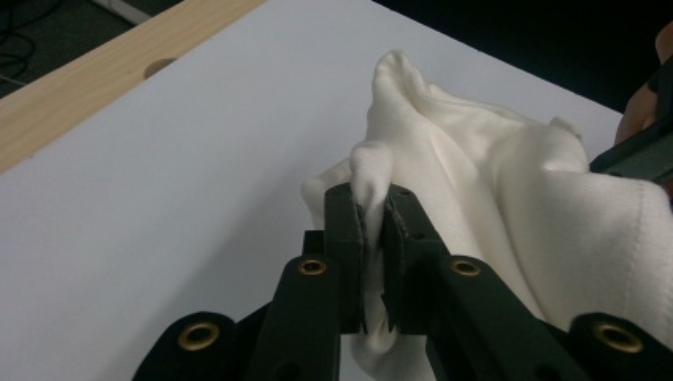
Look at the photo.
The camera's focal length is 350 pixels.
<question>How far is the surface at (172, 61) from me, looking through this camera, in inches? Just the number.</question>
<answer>14.8</answer>
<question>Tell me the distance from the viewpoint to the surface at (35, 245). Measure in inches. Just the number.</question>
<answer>9.2</answer>
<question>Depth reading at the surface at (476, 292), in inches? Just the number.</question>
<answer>2.5</answer>
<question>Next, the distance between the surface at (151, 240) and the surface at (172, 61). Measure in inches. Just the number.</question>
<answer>8.9</answer>
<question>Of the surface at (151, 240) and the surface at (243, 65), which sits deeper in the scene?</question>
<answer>surface at (243, 65)</answer>
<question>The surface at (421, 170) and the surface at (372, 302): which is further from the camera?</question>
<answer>surface at (421, 170)</answer>
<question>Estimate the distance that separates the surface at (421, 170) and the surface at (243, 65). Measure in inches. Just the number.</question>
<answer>11.2</answer>
